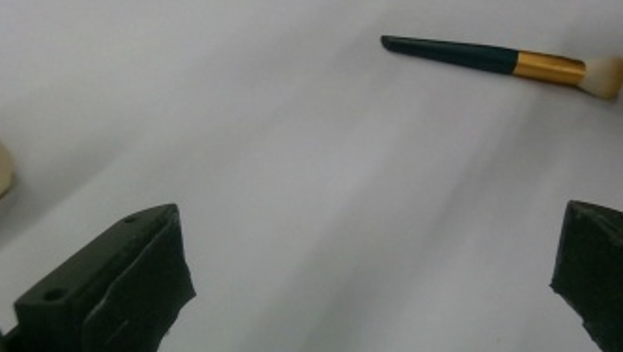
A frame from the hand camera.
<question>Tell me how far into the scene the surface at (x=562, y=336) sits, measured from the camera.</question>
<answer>17.8 cm</answer>
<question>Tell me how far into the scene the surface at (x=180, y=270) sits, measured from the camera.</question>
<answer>8.6 cm</answer>
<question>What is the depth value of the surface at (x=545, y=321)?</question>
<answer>18.2 cm</answer>
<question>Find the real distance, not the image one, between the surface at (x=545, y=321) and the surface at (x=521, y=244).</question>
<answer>4.1 cm</answer>
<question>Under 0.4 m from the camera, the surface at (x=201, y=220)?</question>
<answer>yes</answer>
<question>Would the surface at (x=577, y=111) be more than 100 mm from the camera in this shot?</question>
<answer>yes</answer>
